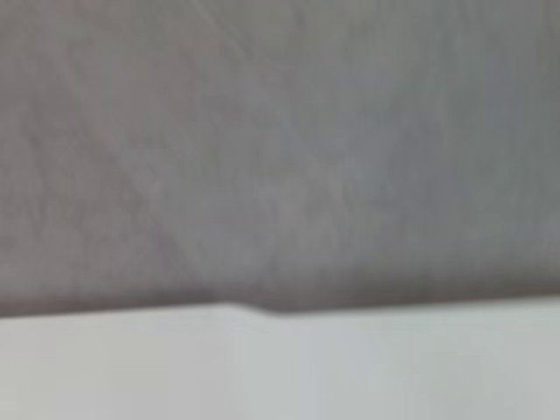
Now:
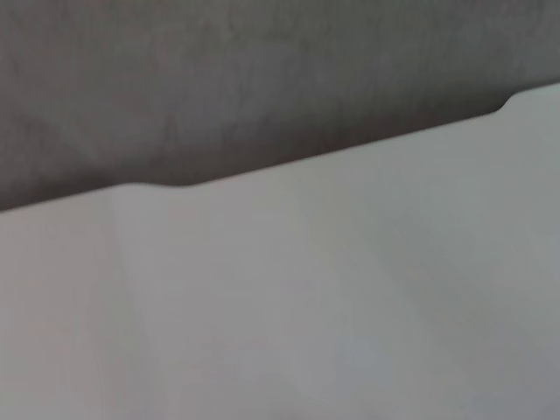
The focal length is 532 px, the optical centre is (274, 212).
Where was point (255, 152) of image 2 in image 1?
[349, 285]
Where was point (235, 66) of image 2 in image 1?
[347, 208]
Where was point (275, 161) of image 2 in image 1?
[365, 296]
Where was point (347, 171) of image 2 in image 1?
[436, 317]
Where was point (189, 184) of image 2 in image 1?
[284, 304]
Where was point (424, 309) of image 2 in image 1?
out of view
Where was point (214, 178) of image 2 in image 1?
[308, 302]
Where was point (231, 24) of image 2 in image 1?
[351, 174]
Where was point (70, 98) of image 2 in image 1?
[206, 215]
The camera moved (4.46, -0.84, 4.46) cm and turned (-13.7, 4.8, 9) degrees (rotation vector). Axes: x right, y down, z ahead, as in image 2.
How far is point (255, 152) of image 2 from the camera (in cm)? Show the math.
Same point in image 1: (349, 285)
Lens distortion: small
Without the rotation = (349, 285) rotated by (13.7, -4.8, -9) degrees = (304, 148)
Shift in x = 304 − 255 = 49 px
Pixels from centre = 304 − 274 = 30 px
Depth = (focal length × move right − pixels from centre × move ahead) / shift = (532 × 4.46 − 30 × 4.46) / 49 = (2372.72 − 133.8) / 49 = 2238.92 / 49 = 45.7 cm
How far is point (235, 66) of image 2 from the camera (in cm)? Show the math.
Same point in image 1: (347, 208)
Lens distortion: small
Without the rotation = (347, 208) rotated by (13.7, -4.8, -9) degrees = (292, 71)
Shift in x = 292 − 235 = 57 px
Pixels from centre = 292 − 274 = 18 px
Depth = (focal length × move right − pixels from centre × move ahead) / shift = (532 × 4.46 − 18 × 4.46) / 57 = (2372.72 − 80.28) / 57 = 2292.44 / 57 = 40.2 cm
